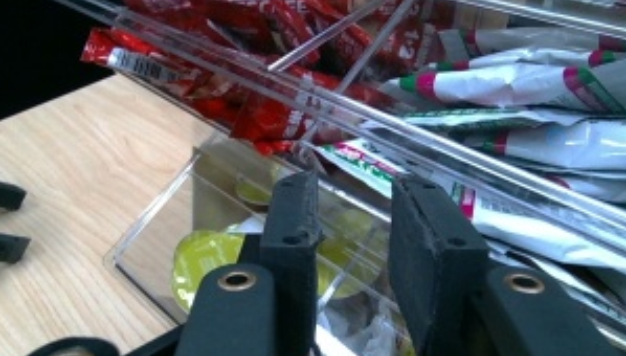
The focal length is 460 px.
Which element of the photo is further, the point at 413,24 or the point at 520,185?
the point at 413,24

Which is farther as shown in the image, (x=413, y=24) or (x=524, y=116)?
(x=413, y=24)

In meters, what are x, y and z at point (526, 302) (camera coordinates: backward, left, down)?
(-0.064, -0.031, 0.018)

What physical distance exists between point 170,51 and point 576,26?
0.14m

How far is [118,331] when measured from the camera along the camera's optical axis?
0.33 meters

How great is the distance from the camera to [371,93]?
0.572ft

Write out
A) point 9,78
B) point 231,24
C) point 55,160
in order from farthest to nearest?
1. point 9,78
2. point 55,160
3. point 231,24

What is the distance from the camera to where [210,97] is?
6.48 inches

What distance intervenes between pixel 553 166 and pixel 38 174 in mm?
493

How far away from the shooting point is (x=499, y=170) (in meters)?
0.14

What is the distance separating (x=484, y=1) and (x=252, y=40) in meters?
0.09

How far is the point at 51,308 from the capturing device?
1.132 feet

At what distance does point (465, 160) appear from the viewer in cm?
14.2

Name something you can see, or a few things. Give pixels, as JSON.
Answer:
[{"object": "clear organizer box", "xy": [189, 170]}]

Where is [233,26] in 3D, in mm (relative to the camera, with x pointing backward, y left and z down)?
(-187, 32, -62)

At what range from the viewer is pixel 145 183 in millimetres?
461

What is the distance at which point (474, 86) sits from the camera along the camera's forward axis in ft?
0.50

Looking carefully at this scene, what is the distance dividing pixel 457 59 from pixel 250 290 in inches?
6.05
